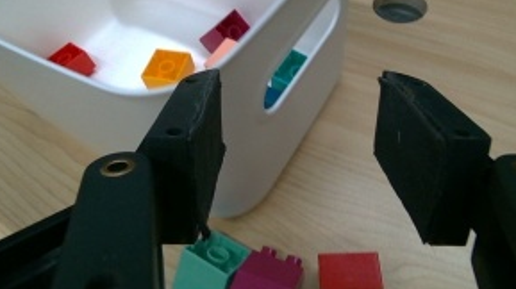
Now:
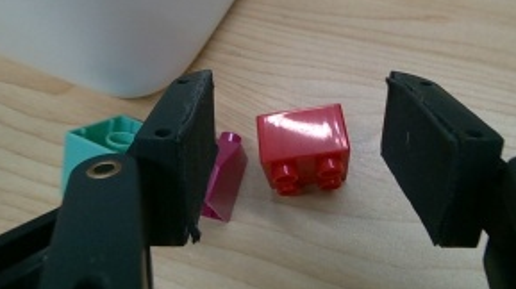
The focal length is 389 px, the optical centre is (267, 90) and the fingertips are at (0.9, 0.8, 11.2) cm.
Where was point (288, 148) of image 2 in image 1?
[339, 281]
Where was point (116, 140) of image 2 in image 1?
[213, 254]
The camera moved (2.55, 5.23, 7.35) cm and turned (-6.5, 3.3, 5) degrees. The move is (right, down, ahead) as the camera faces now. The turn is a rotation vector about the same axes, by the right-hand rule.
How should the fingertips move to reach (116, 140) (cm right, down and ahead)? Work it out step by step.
In image 1: (213, 254)
Lens distortion: small
Corrected for the turn = (213, 254) rotated by (6.5, -3.3, -5) degrees = (205, 210)
Disparity in x = 205 − 116 = 89 px
Pixels from centre = 205 − 267 = -62 px
Depth = (focal length × move right − pixels from centre × move ahead) / disparity = (389 × 2.55 − (-62) × 7.35) / 89 = (991.95 − (-455.7)) / 89 = 1447.65 / 89 = 16.3 cm
Right of the camera = (x − centre x) × depth / focal length = (116 − 267) × 16.3 / 389 = -6.3 cm
Down from the camera = (y − centre y) × depth / focal length = (140 − 90) × 16.3 / 389 = 2.1 cm
Offset = (right, down, depth) − fingertips = (-6.3, 2.1, 16.3) − (0.9, 0.8, 11.2) = (-7.2, 1.3, 5.1) cm
Between the fingers? no
